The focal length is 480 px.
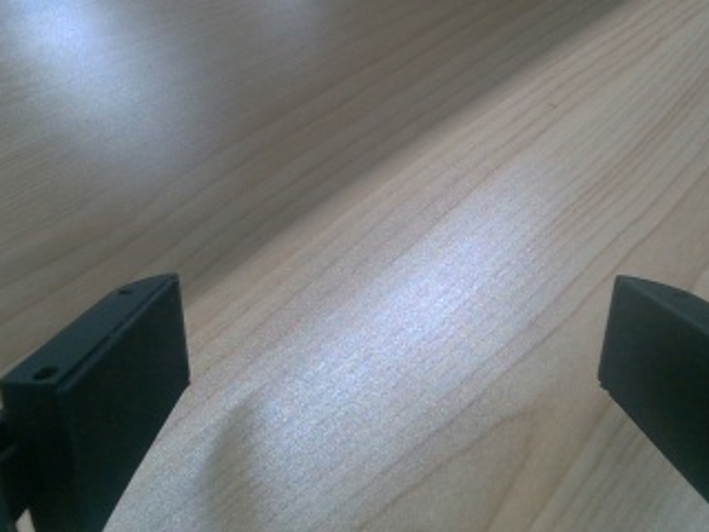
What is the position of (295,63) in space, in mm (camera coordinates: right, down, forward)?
(-25, -85, 200)

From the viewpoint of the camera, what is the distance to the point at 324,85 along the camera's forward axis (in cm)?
19.1

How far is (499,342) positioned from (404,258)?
0.036 metres

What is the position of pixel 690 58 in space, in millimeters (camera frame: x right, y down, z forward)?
(137, -84, 195)

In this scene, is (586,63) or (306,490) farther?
(586,63)

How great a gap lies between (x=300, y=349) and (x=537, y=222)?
82 millimetres

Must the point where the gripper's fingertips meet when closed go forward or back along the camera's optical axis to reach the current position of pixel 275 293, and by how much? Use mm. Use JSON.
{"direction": "forward", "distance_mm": 24}

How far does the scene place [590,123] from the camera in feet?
0.572

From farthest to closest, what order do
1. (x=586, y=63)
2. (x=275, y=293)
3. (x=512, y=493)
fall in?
(x=586, y=63) → (x=275, y=293) → (x=512, y=493)

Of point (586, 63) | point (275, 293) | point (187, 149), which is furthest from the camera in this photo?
point (586, 63)

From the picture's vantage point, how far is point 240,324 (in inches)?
5.20

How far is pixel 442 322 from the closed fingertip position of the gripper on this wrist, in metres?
0.024

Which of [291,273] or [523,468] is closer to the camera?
[523,468]

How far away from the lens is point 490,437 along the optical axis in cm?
11.3

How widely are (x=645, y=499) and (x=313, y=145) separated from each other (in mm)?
140

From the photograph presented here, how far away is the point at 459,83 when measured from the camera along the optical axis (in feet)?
0.623

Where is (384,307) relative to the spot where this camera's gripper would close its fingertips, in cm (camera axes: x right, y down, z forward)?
(-0.1, 0.4, 2.0)

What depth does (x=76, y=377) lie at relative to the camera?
0.202 ft

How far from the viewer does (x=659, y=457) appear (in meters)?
0.109

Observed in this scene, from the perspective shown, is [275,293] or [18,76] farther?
[18,76]

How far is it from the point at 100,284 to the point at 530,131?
0.497ft

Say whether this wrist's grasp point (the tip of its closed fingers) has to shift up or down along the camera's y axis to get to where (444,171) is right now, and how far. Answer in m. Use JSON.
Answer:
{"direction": "up", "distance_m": 0.039}

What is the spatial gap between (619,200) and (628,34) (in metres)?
0.101

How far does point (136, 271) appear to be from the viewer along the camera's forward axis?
14.3cm

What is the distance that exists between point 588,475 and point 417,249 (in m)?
0.072

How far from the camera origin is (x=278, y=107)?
184mm

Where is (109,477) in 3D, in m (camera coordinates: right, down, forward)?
(-0.035, 0.031, 0.069)
